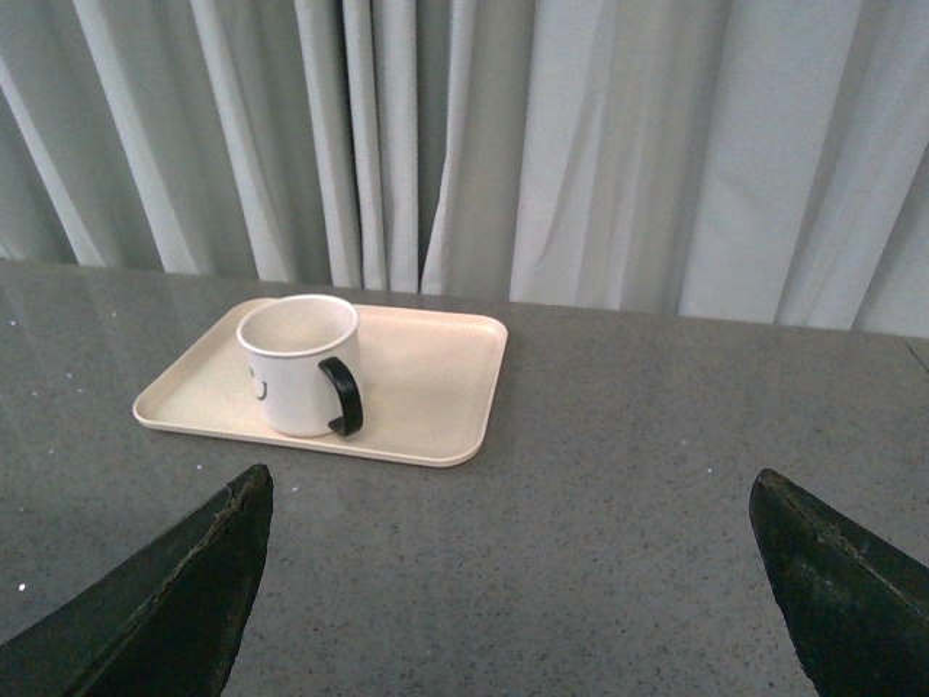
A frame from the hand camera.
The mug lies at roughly 43.8 centimetres from the camera.
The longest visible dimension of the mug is 11.9 centimetres.
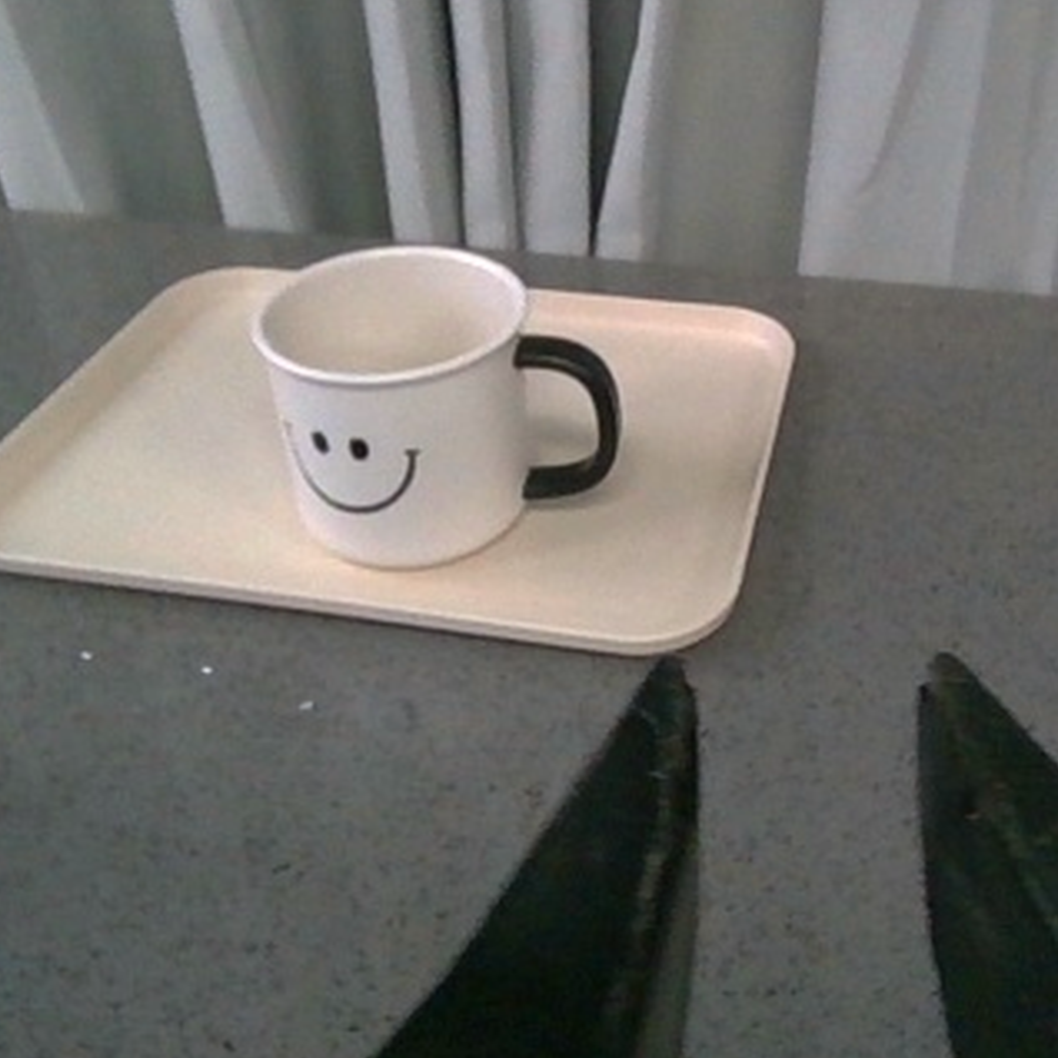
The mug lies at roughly 45.0 centimetres from the camera.
